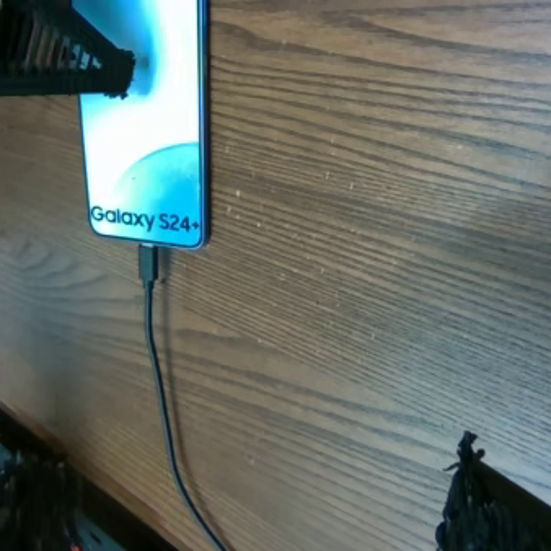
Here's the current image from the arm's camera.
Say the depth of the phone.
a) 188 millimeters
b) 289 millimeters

b

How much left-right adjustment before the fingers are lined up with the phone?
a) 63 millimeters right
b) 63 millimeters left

b

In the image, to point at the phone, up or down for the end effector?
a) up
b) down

a

